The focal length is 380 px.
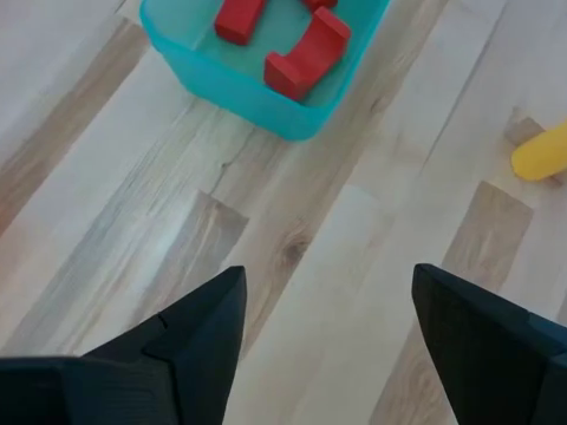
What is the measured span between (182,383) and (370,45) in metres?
0.30

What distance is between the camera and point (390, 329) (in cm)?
25.3

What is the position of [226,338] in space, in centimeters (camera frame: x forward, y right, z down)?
(8.5, -1.3, 2.8)

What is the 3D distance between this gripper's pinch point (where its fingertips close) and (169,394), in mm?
60

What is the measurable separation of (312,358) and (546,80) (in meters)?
0.29

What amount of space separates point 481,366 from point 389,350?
19.1cm

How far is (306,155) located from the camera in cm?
27.7

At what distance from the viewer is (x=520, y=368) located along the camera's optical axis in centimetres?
6.1

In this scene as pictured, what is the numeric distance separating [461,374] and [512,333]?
0.069ft

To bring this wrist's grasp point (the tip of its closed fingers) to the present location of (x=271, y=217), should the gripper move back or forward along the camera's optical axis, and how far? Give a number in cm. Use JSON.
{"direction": "forward", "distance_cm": 15.6}

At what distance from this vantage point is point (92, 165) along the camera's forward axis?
264 mm

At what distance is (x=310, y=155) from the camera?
27.7cm

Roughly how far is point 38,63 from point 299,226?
22.0 cm

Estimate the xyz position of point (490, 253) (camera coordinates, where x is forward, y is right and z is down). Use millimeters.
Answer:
(270, 150, 29)

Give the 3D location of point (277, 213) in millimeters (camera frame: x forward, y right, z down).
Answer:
(266, -4, 0)

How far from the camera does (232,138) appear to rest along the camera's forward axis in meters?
0.28

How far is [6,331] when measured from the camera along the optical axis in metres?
0.24

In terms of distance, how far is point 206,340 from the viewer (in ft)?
0.24

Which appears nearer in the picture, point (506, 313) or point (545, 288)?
point (506, 313)

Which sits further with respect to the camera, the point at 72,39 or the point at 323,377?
the point at 72,39

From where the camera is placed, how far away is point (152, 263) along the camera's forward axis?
252 mm

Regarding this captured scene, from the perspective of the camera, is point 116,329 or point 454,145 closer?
point 116,329

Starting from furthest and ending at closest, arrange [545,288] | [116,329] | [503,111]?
[503,111], [545,288], [116,329]

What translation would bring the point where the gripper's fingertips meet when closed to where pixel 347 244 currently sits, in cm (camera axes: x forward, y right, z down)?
(15.5, 3.1, 0.2)

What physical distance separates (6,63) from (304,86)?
0.696 feet

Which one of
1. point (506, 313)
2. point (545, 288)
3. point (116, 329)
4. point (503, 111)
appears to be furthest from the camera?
point (503, 111)

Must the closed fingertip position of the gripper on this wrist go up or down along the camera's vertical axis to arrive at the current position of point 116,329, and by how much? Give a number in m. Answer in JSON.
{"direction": "down", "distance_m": 0.054}
